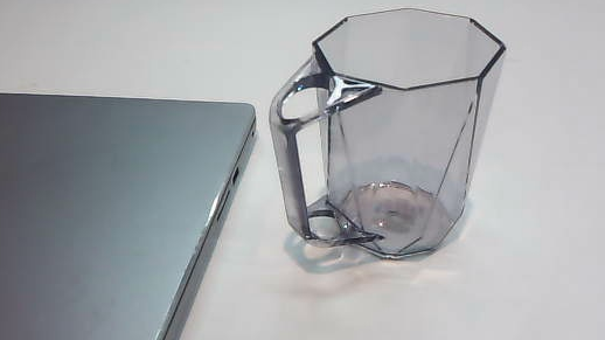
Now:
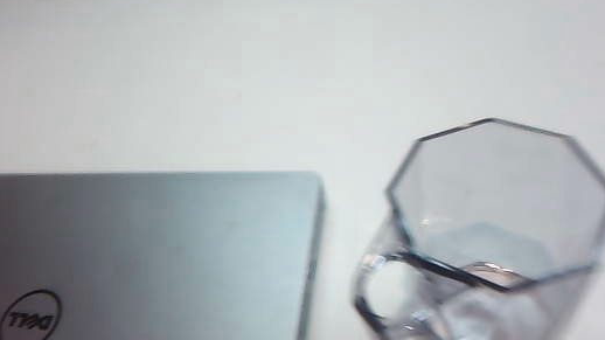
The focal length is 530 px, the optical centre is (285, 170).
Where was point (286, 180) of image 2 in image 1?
[221, 106]
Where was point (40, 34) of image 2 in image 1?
[1, 7]
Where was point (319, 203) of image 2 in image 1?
[250, 126]
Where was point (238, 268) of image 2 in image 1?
[162, 163]
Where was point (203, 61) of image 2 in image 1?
[158, 35]
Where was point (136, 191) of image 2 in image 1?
[71, 107]
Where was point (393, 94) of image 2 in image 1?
hidden
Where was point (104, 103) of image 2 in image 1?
[54, 57]
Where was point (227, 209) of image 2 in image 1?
[159, 123]
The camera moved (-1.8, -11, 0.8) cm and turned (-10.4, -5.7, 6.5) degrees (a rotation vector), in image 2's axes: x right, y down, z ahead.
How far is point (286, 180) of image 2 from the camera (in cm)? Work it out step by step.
Same point in image 1: (221, 106)
Lens distortion: small
With the camera's turn undone = (221, 106) rotated by (10.4, 5.7, -6.5) degrees = (260, 11)
Disparity in y = 11 - 180 = -169 px
Pixels from centre = 11 - 170 = -159 px
Depth = (focal length · move down - pixels from centre · move ahead) / disparity = (530 · (-11) - (-159) · 0.8) / (-169) = (-5830 - (-127.2)) / (-169) = -5702.8 / (-169) = 33.7 cm
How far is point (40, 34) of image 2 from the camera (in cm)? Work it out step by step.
Same point in image 1: (1, 7)
Lens distortion: small
With the camera's turn undone = (1, 7) rotated by (10.4, 5.7, -6.5) degrees = (27, -62)
Disparity in y = -62 - 34 = -96 px
Pixels from centre = -62 - 170 = -232 px
Depth = (focal length · move down - pixels from centre · move ahead) / disparity = (530 · (-11) - (-232) · 0.8) / (-96) = (-5830 - (-185.6)) / (-96) = -5644.4 / (-96) = 58.8 cm
